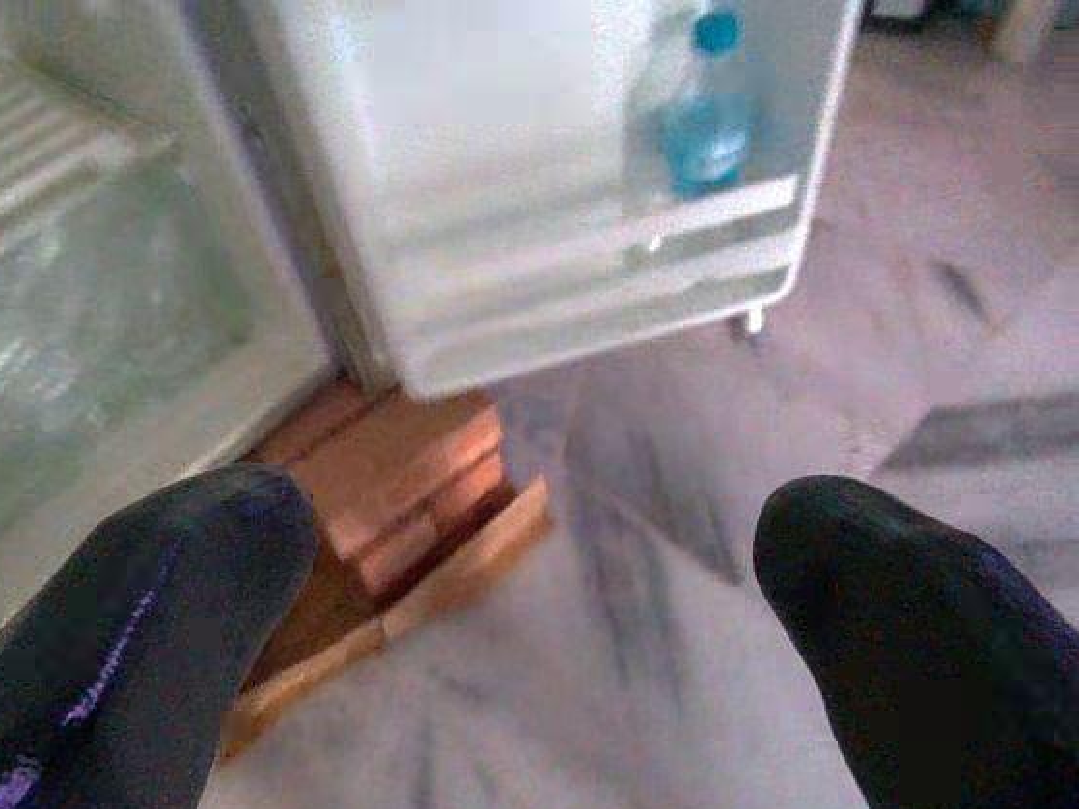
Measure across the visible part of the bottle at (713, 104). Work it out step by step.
Real span: about 6.0 cm
Endpoints: (668, 104), (749, 104)
Span in pixels = 749 - 668 = 81 px
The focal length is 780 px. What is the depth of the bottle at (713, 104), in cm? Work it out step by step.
Depth = focal length * real span / span in pixels = 780 * 6.0 / 81 = 57.8 cm
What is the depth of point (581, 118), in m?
0.614
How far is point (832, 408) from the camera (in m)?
0.974
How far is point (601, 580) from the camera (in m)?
0.897
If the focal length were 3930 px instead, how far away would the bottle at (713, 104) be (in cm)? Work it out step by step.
Depth = focal length * real span / span in pixels = 3930 * 6.0 / 81 = 291.1 cm
